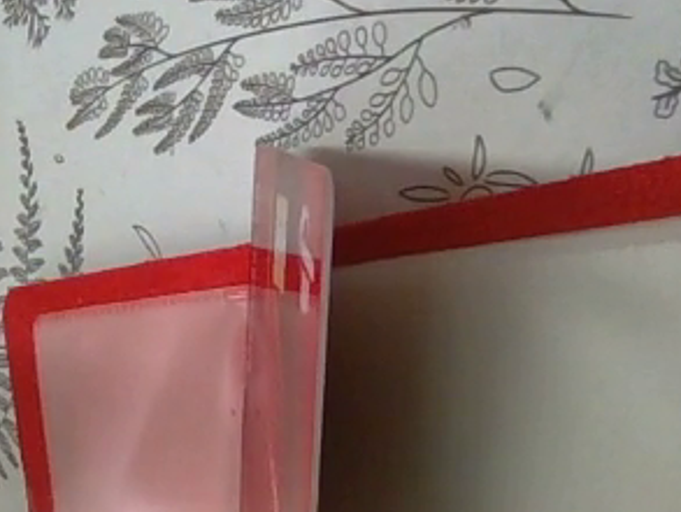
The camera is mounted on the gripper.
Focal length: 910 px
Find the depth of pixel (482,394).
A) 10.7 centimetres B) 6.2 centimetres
A)
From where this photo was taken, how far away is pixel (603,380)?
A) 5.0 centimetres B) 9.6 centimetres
B)
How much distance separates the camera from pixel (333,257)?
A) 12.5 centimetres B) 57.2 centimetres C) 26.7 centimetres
A)
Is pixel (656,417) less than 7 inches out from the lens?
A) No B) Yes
B)
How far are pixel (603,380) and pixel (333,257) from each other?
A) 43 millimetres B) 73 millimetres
A)
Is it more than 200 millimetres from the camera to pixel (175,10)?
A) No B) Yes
A)
